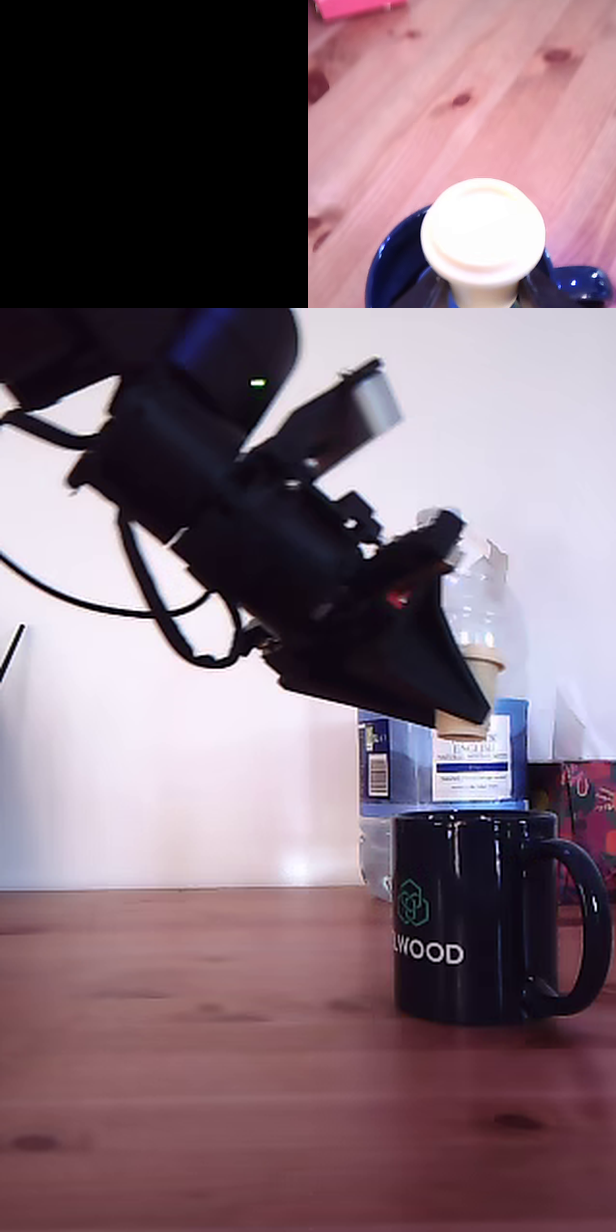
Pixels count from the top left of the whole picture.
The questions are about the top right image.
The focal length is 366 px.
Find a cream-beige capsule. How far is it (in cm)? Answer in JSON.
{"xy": [483, 236], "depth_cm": 10.3}
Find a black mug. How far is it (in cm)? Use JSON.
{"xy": [387, 274], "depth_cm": 17.1}
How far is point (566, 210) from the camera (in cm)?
28.0
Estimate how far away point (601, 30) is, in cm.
38.0
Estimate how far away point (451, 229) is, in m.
0.10
